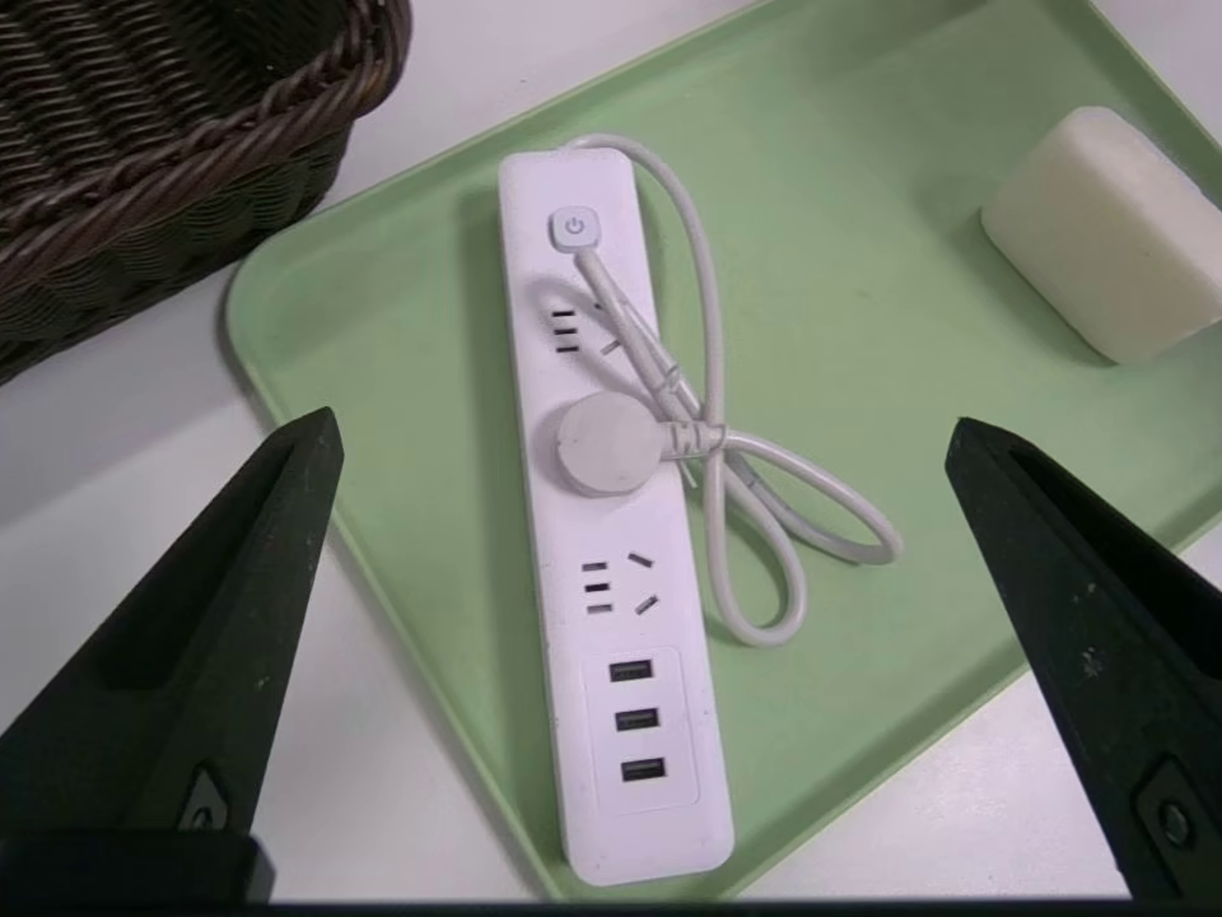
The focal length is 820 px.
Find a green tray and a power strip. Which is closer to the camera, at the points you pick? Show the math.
Green tray: at (842, 116), depth ≈ 33.9 cm
Power strip: at (621, 609), depth ≈ 24.9 cm
Compare the depths: 24.9 < 33.9
Answer: power strip
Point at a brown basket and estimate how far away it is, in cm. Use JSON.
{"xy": [38, 154], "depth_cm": 29.9}
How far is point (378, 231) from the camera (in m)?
0.31
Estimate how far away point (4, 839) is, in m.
0.06
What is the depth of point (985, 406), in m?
0.31
